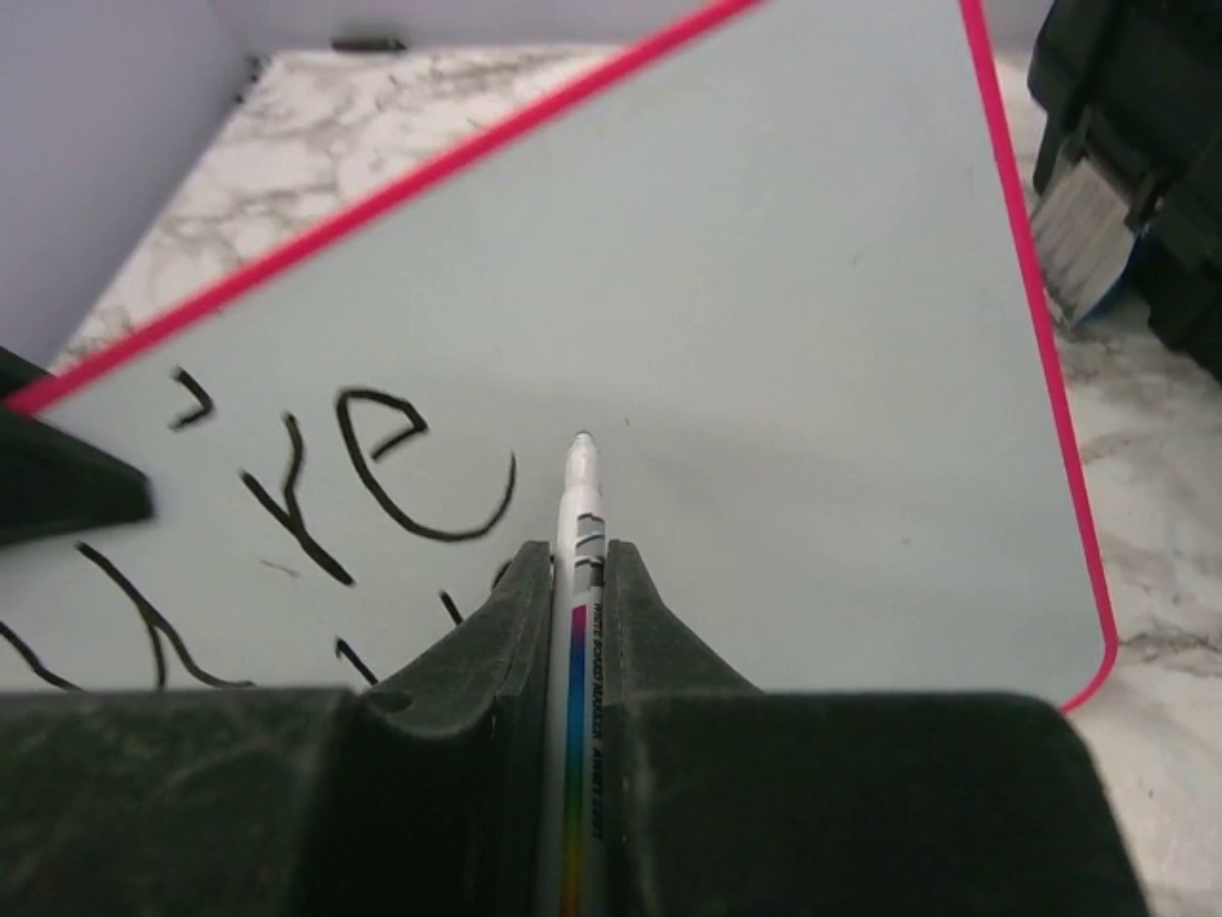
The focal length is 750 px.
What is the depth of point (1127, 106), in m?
0.330
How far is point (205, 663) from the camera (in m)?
0.209
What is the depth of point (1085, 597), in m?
0.288
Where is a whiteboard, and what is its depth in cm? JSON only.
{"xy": [732, 258], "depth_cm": 20.2}
